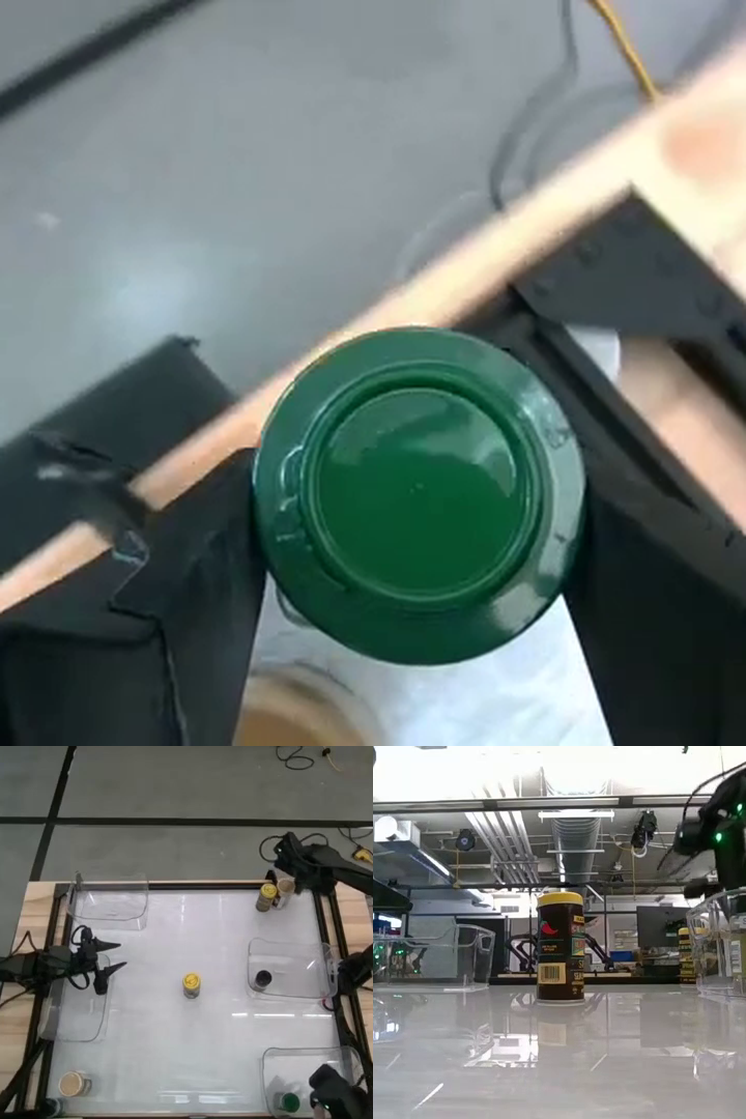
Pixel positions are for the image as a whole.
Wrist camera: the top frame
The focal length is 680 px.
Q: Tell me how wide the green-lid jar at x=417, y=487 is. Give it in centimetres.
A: 4.3 centimetres
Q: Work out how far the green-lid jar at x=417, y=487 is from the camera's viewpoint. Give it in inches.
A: 3.4 inches
